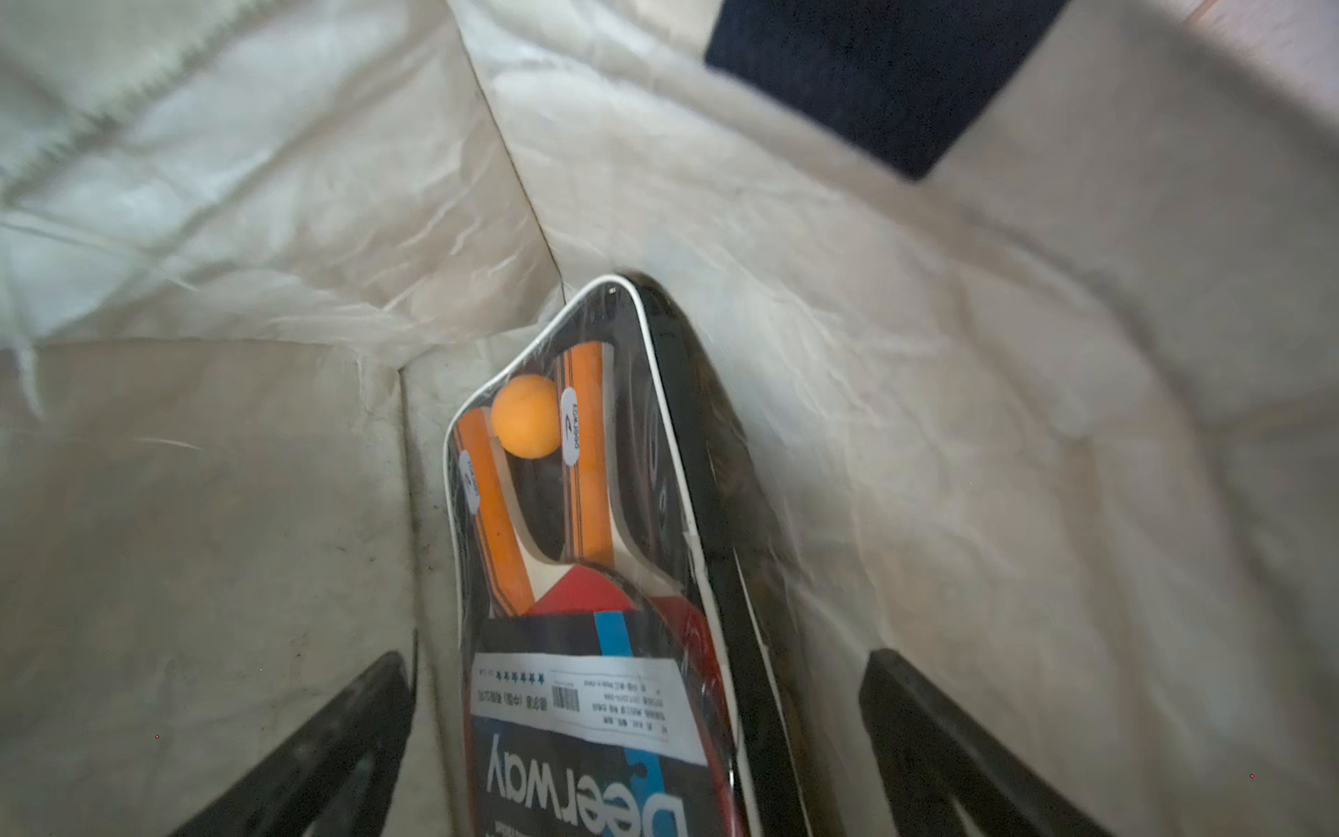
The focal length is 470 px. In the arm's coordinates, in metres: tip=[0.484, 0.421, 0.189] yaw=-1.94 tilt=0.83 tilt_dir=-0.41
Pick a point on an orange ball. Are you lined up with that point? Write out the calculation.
Orange ball: pixel (527, 428)
Where the gripper would land if lowered straight down: (643, 658)
Offset right in the image ≈ -0.048 m
Offset up in the image ≈ 0.076 m
Image right, in the arm's axes = (cos(yaw), sin(yaw)) = (cos(-1.94), sin(-1.94)) = (-0.361, -0.933)
Image up, in the arm's axes = (-sin(yaw), cos(yaw)) = (0.933, -0.361)
Move = offset right · image right + offset up · image up = -0.048 · (-0.361, -0.933) + 0.076 · (0.933, -0.361) = (0.088, 0.017) m
Goal = tip + move = (0.484, 0.421) + (0.088, 0.017) = (0.572, 0.438) m
Length of the move = √(0.088² + 0.017²) = 0.090 m
Lined up (within 0.02 m)? 0.090 ≥ 0.02, so no
